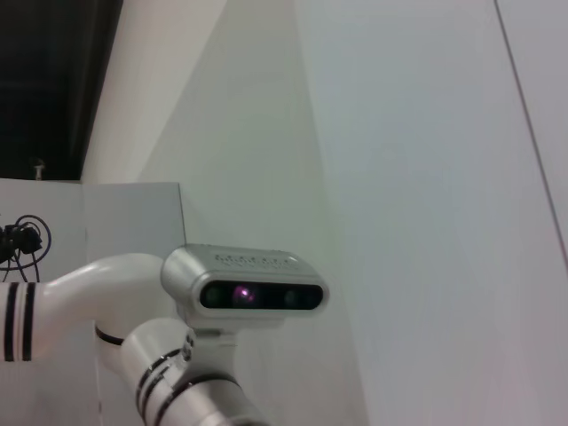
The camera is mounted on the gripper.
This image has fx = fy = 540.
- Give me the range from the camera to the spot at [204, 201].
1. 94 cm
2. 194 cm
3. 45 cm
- 2. 194 cm
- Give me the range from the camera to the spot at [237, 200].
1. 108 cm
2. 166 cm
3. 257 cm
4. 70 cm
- 2. 166 cm
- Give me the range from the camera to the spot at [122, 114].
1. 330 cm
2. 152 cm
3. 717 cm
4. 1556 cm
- 1. 330 cm
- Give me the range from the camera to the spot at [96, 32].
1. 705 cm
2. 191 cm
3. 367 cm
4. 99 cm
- 3. 367 cm
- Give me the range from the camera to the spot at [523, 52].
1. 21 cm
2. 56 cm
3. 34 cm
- 2. 56 cm
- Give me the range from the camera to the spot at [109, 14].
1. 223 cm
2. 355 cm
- 2. 355 cm
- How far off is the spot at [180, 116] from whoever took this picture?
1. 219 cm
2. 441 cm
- 1. 219 cm
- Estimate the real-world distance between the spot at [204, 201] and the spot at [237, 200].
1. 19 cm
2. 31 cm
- 2. 31 cm
